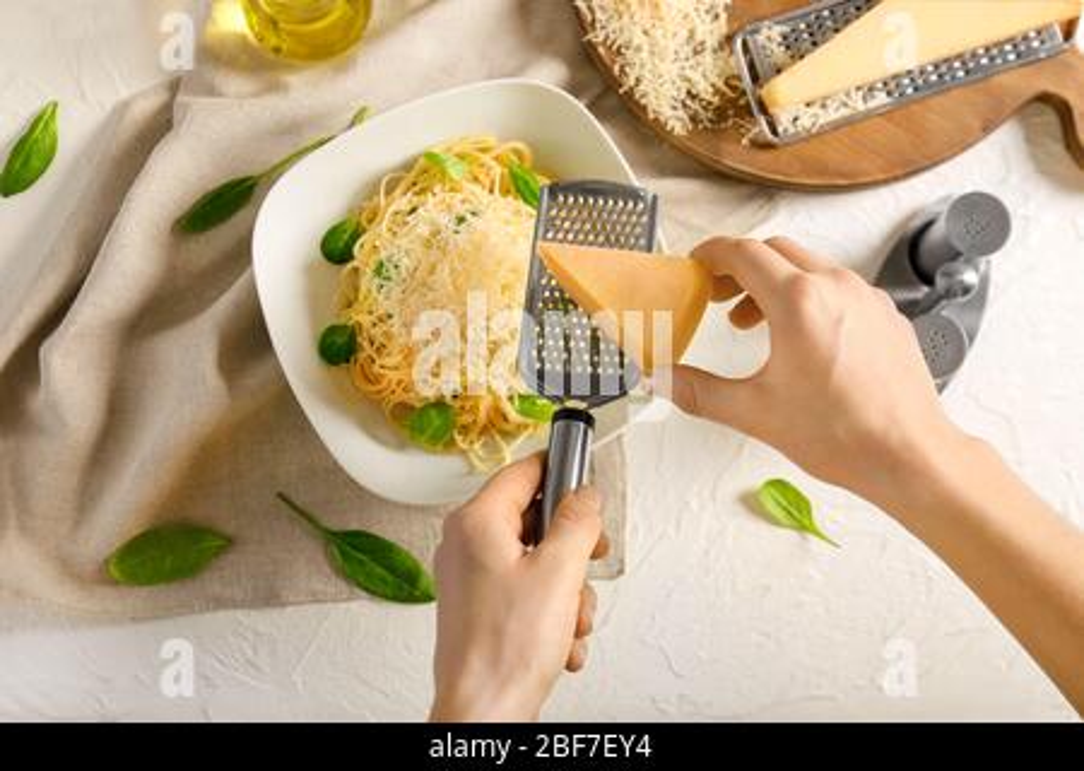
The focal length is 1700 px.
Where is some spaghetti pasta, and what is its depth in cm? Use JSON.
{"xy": [451, 278], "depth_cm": 101.9}
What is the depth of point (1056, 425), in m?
1.133
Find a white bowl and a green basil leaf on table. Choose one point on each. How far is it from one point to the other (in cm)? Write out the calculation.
White bowl: pixel (316, 278), depth ≈ 105.5 cm
Green basil leaf on table: pixel (244, 189), depth ≈ 106.6 cm
Gap across the image ≈ 7.3 cm
Depth gap = 106.6 - 105.5 = 1.1 cm
Distance = √(gap across the image² + depth gap²) = √(7.3² + 1.1²) = 7.4 cm
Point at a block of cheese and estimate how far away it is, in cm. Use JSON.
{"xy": [634, 292], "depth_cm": 92.5}
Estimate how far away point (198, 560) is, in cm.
105.6
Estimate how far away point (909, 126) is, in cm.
109.3
